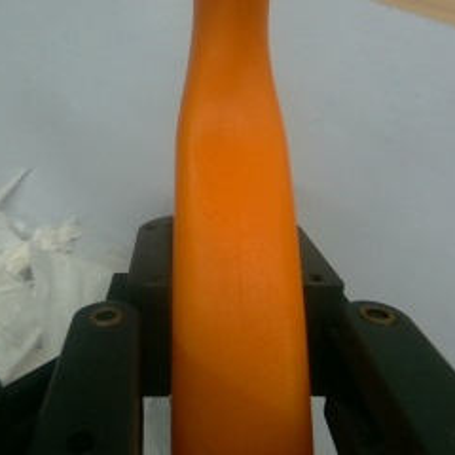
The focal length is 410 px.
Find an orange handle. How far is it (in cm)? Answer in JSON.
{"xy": [239, 357], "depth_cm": 6.8}
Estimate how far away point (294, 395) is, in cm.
6.6
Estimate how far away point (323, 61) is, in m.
0.205
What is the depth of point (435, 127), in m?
0.179
